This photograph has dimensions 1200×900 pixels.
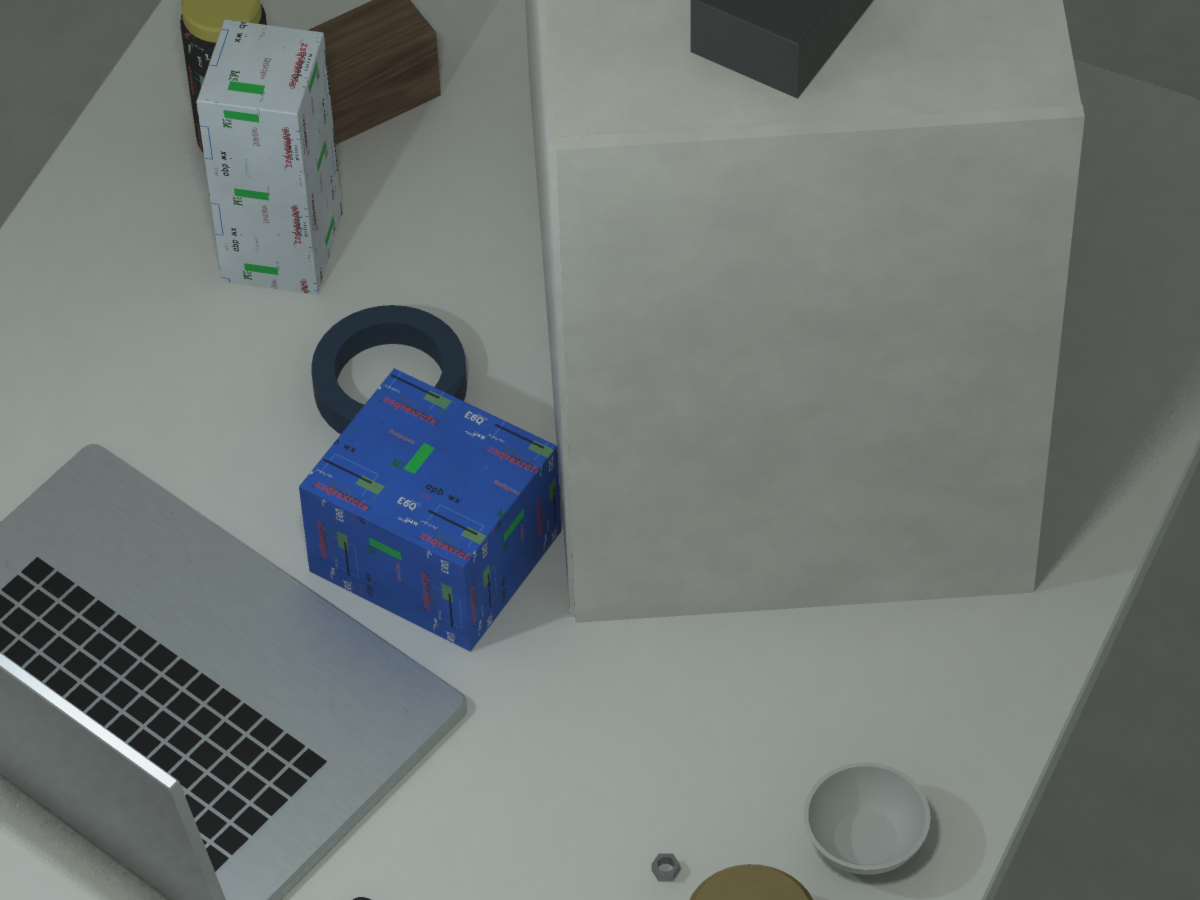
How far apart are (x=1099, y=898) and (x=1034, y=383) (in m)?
1.099

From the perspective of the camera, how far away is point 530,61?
9.965 ft

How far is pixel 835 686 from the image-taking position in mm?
2840

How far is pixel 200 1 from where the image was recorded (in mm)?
3023

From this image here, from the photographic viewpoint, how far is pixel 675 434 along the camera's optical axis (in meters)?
2.716

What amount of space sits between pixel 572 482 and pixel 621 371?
0.384 feet

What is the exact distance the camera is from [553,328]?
2.784 m

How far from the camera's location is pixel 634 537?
2801mm

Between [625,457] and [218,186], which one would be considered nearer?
[625,457]

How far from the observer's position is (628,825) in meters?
2.777

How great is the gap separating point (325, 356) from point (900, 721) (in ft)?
1.603

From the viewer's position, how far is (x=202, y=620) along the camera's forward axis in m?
2.867

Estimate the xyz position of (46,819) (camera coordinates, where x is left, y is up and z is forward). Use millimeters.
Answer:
(361, -241, 2788)

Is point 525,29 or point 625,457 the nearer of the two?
point 625,457

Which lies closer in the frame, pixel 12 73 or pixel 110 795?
pixel 110 795

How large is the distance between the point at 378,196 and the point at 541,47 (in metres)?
0.570

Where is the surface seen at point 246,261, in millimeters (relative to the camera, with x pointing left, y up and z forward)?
(251, 134, 3035)
